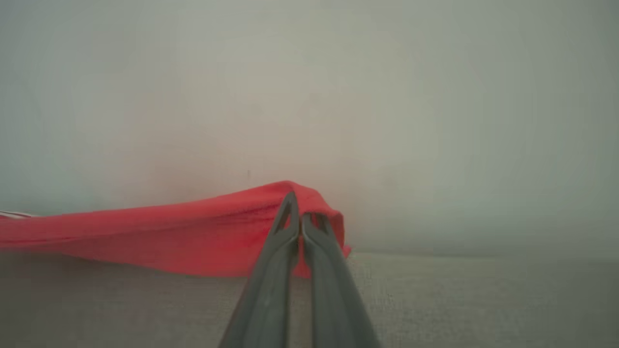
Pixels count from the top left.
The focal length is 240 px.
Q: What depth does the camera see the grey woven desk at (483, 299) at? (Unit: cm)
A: 16.3
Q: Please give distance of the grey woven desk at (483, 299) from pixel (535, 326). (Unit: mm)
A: 32
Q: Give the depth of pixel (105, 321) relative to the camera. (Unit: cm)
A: 16.4
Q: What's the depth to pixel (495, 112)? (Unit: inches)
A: 9.0
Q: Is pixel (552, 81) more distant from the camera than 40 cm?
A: No.
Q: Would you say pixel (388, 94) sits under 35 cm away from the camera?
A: Yes.
